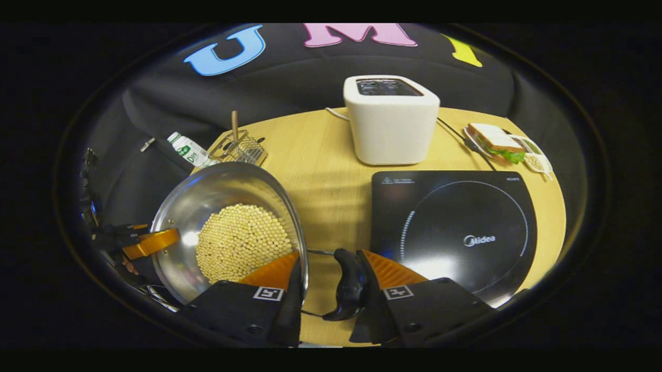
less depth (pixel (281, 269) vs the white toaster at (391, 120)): pixel (281, 269)
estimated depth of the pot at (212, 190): 19 centimetres
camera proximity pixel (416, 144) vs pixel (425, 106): pixel (425, 106)
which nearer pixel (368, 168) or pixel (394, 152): pixel (394, 152)
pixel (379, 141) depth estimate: 22 centimetres
